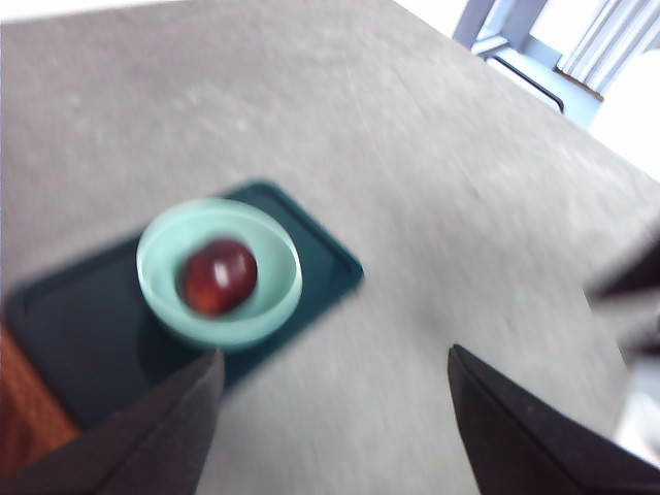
If the hand keeps moving straight where it points, how far until the fingertips are level with the plum at (219, 275)? 21.7 centimetres ahead.
How far does the hand need to go straight ahead to be even with the bowl at (155, 269)? About 23.5 centimetres.
L/R offset to the bowl at (155, 269) from the tips? Around 14.5 centimetres to the left.
